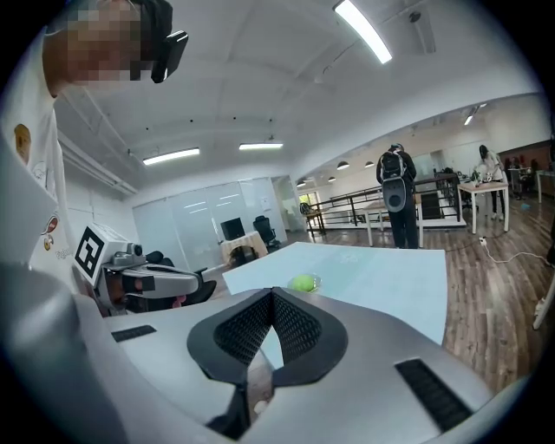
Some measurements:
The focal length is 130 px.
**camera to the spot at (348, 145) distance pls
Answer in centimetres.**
264.2 centimetres, roughly.

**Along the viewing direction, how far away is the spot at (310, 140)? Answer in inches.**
About 135.3 inches.

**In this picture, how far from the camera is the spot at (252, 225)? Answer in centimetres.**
It's roughly 375.7 centimetres from the lens.

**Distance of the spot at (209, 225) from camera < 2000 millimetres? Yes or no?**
No.

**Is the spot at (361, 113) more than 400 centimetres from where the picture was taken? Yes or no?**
No.

